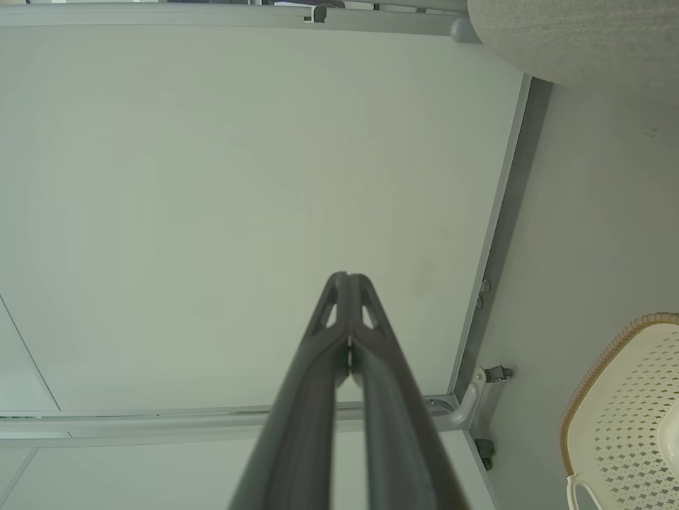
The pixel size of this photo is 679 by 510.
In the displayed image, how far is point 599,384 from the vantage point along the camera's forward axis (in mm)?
425

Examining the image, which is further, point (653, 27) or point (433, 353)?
point (433, 353)

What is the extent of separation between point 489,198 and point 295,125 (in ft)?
1.49

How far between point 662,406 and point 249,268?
2.527 ft

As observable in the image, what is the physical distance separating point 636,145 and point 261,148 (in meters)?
0.65

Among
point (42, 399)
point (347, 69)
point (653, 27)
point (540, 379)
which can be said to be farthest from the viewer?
point (42, 399)

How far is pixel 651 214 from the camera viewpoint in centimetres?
50.1

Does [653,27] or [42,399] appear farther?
[42,399]

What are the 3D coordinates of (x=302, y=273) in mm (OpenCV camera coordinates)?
(-92, 47, 847)

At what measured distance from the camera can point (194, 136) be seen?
685 mm

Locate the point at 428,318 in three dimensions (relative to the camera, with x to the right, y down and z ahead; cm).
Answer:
(23.9, 17.1, 93.4)

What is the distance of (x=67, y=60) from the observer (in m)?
0.60

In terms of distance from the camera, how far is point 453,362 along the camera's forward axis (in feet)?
3.34

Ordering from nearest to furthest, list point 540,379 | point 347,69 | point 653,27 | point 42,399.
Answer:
point 653,27 → point 347,69 → point 540,379 → point 42,399

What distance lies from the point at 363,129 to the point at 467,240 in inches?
14.19

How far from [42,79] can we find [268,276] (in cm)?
58.6

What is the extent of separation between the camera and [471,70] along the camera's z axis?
65.4 cm

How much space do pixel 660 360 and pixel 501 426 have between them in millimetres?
628

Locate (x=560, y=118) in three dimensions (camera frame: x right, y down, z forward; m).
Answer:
(0.446, -0.275, 0.693)

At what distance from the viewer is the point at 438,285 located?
2.899 feet

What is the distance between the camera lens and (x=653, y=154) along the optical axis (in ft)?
1.63

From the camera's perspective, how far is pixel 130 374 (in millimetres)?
957
